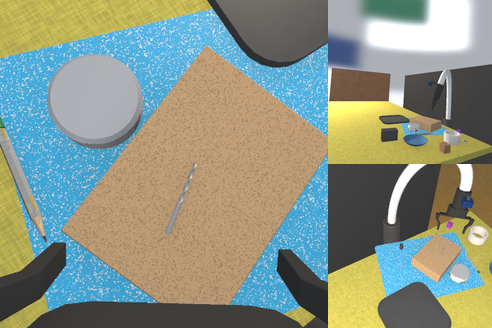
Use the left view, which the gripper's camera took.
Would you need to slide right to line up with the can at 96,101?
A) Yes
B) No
B
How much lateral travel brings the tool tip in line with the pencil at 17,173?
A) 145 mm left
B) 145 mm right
A
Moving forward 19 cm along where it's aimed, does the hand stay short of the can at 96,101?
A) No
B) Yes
A
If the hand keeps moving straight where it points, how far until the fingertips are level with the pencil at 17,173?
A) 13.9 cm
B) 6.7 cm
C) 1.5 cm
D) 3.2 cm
A
